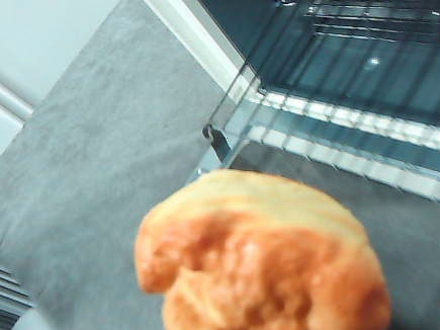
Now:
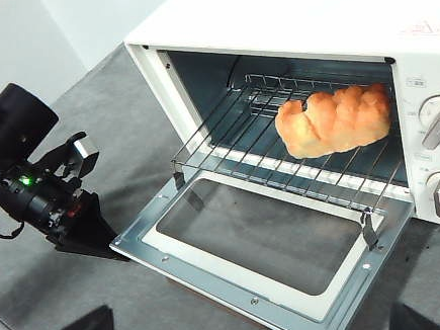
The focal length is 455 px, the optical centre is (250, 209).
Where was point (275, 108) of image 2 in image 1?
[350, 23]
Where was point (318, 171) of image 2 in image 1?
[420, 128]
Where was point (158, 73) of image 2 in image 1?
[170, 0]
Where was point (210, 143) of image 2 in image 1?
[260, 87]
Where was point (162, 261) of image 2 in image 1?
hidden
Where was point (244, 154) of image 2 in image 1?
[306, 102]
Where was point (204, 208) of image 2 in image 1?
hidden
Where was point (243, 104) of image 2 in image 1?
[302, 21]
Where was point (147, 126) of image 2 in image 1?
[188, 60]
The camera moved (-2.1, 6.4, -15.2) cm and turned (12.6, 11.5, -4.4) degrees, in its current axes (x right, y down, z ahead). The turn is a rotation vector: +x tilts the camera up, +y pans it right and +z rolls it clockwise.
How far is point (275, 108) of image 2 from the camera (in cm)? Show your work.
Match in image 1: (350, 23)
Lens distortion: small
Corrected for the turn = (350, 23) rotated by (-12.6, -11.5, 4.4) degrees = (263, 139)
Shift in y = 139 - 108 = 31 px
Pixels from centre = 139 - 209 = -70 px
Depth = (focal length × move down - pixels from centre × move ahead) / shift = (455 × 6.4 - (-70) × (-15.2)) / 31 = (2912 - 1064) / 31 = 1848 / 31 = 59.6 cm
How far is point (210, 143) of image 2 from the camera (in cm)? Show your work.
Match in image 1: (260, 87)
Lens distortion: small
Corrected for the turn = (260, 87) rotated by (-12.6, -11.5, 4.4) degrees = (174, 187)
Shift in y = 187 - 143 = 44 px
Pixels from centre = 187 - 209 = -22 px
Depth = (focal length × move down - pixels from centre × move ahead) / shift = (455 × 6.4 - (-22) × (-15.2)) / 44 = (2912 - 334.4) / 44 = 2577.6 / 44 = 58.6 cm
